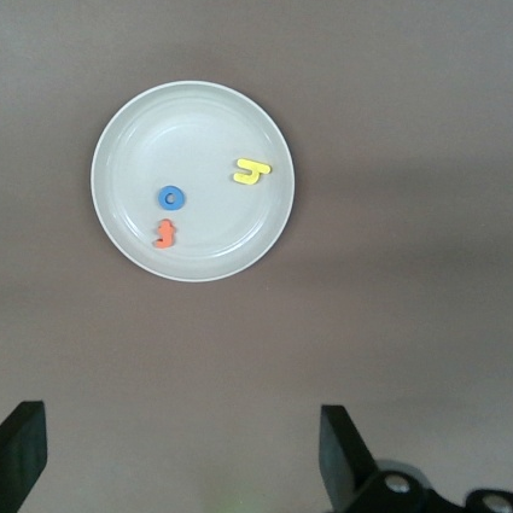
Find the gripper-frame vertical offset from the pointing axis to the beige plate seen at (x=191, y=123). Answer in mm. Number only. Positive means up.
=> 142
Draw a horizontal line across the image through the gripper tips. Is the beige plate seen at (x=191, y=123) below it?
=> no
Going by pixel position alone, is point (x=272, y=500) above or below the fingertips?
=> below
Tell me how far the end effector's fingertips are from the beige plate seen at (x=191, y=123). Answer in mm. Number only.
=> 338
